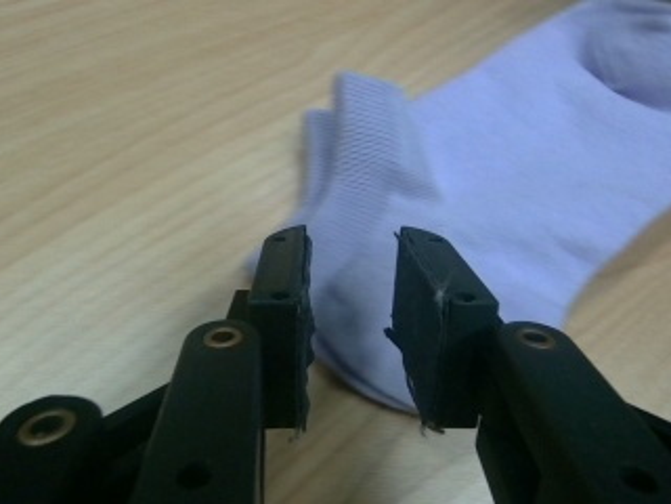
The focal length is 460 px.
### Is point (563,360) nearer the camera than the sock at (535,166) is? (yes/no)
Yes

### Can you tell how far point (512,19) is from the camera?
20.8 cm

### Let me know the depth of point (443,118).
16.6 cm

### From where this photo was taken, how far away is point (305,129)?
16.1 cm

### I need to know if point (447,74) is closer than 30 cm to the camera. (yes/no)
Yes

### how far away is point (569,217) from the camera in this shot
15.0 cm

